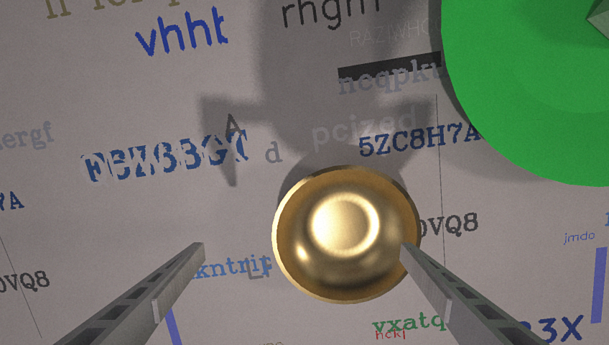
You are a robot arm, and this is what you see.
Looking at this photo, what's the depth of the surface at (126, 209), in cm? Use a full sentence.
The distance between the lens and the surface at (126, 209) is 17.4 cm.

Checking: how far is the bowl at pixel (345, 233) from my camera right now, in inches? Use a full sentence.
In camera coordinates, the bowl at pixel (345, 233) has a depth of 6.7 in.

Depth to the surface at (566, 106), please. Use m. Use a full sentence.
In this image, the depth of the surface at (566, 106) is roughly 0.150 m.

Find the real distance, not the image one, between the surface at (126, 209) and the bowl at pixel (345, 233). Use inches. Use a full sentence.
The 3D distance between the surface at (126, 209) and the bowl at pixel (345, 233) comes to 6.8 in.

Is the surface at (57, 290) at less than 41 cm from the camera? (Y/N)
Y

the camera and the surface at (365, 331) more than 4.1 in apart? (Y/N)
Y

